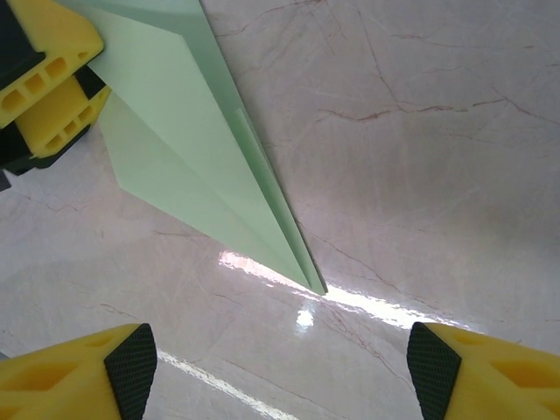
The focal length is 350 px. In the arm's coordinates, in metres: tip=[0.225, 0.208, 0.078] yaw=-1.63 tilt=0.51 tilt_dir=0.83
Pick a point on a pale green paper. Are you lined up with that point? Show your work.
Pale green paper: pixel (191, 157)
Going straight down, the gripper lands at: (342, 267)
Offset right in the picture ≈ -0.078 m
Offset up in the picture ≈ 0.050 m
Picture right, in the arm's axes = (cos(yaw), sin(yaw)) = (cos(-1.63), sin(-1.63)) = (-0.059, -0.998)
Picture up, in the arm's axes = (-sin(yaw), cos(yaw)) = (0.998, -0.059)
Move = offset right × picture right + offset up × picture up = -0.078 × (-0.059, -0.998) + 0.050 × (0.998, -0.059) = (0.055, 0.075) m
Goal = tip + move = (0.225, 0.208) + (0.055, 0.075) = (0.280, 0.283) m
Distance to move = √(0.055² + 0.075²) = 0.093 m
Lined up (within 0.02 m)? 0.093 ≥ 0.02, so no
